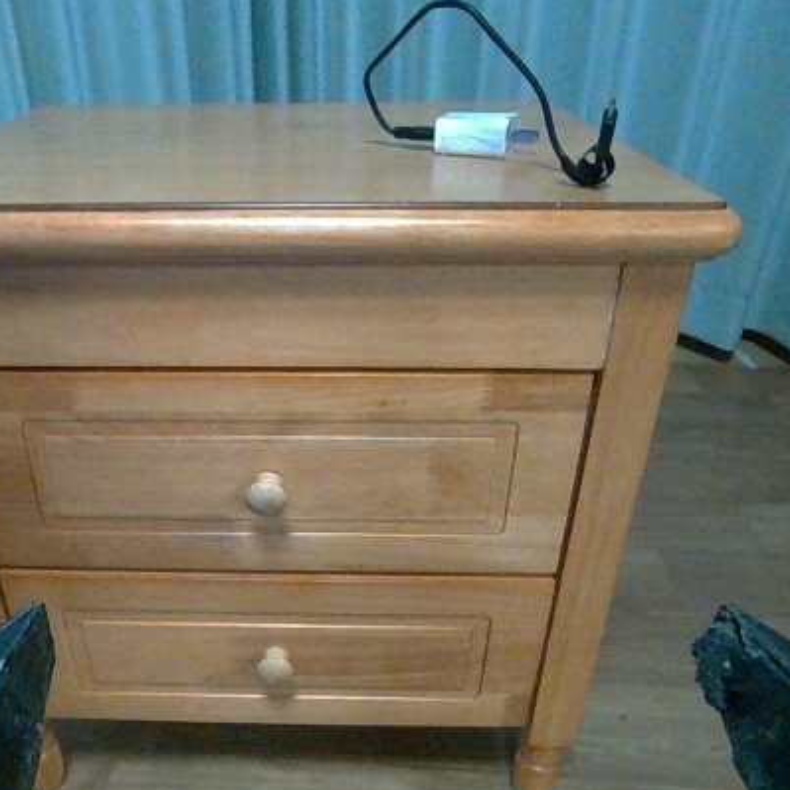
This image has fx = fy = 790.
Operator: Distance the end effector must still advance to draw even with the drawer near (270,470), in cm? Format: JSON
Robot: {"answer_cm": 32.5}
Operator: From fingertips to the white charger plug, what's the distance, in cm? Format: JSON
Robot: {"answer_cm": 43.9}
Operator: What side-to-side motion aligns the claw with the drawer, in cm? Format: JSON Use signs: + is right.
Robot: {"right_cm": -2.7}
